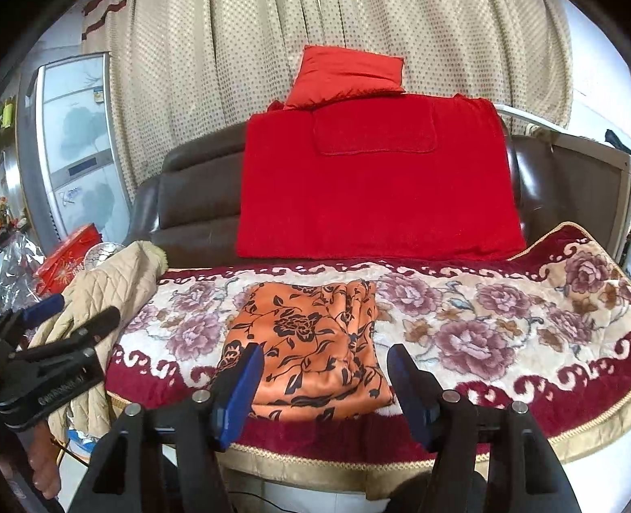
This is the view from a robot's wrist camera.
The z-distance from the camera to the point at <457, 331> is 35.6 cm.
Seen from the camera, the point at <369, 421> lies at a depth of 25.2 cm.
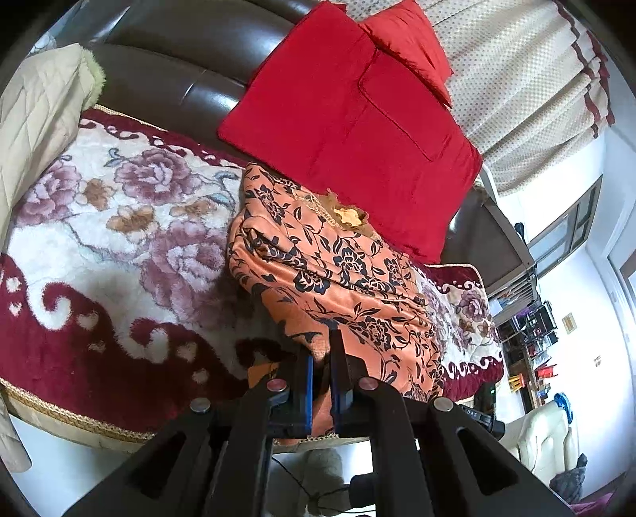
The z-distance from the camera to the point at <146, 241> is 22.0 cm.
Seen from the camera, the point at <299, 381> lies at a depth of 8.4 cm.
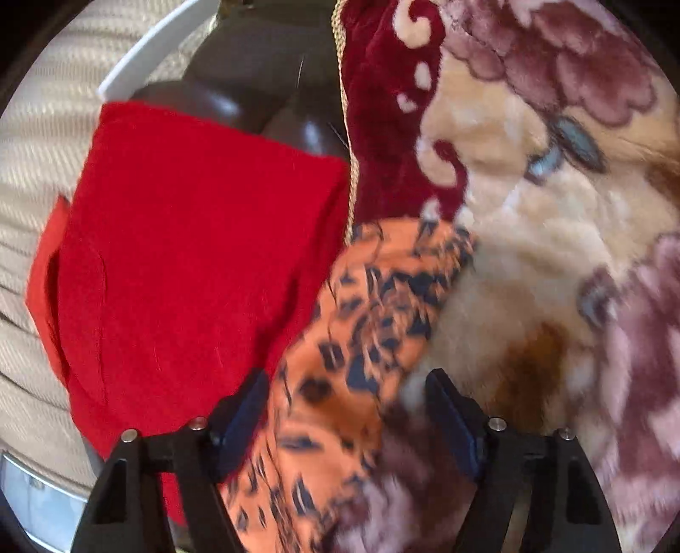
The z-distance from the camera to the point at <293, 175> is 23.3 cm.
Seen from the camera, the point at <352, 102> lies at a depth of 15.9 cm.
